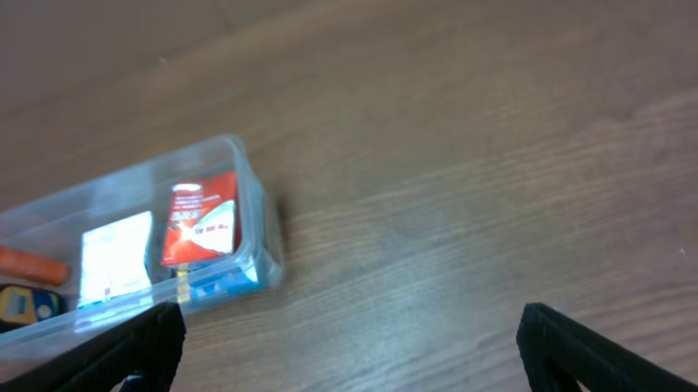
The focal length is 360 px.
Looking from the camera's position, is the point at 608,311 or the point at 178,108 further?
the point at 178,108

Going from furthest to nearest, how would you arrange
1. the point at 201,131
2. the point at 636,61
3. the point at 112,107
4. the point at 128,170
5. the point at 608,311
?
the point at 112,107
the point at 201,131
the point at 636,61
the point at 128,170
the point at 608,311

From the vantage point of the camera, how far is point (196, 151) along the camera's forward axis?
1.117 feet

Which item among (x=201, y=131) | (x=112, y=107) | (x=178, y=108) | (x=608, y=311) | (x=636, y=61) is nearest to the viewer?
(x=608, y=311)

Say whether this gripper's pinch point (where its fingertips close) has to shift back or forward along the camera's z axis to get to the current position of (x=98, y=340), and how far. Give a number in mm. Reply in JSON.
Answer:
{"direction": "back", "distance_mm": 24}

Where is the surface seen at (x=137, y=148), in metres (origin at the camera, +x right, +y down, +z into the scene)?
(-0.296, -0.065, 0.501)

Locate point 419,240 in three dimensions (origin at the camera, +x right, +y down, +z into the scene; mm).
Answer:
(72, 44, 345)

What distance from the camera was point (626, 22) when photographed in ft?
1.33

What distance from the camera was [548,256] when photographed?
1.021 ft

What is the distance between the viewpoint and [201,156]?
0.34m

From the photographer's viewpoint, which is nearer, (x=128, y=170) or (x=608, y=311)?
(x=608, y=311)

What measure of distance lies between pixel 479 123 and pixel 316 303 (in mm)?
259

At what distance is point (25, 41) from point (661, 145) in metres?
0.82

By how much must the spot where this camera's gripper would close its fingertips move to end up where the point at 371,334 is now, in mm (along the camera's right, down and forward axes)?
(23, 91, 221)

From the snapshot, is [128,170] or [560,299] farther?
[128,170]

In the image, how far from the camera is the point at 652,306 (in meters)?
0.28

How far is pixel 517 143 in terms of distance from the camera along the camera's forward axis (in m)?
0.37

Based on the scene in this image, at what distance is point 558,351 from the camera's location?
0.248 ft

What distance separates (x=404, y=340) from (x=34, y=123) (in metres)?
0.69

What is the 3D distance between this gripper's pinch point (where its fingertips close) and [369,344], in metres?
0.24

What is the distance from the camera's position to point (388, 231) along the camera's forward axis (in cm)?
35.7

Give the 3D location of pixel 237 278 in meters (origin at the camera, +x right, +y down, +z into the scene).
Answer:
(-0.102, 0.079, 0.333)

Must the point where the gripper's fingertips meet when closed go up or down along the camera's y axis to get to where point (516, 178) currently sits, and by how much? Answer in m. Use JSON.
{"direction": "up", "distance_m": 0.051}

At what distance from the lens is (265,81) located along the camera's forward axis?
0.50 metres

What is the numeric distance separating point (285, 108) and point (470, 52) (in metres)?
0.25

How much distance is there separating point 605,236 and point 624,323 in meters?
0.07

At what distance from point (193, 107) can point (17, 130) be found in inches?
13.42
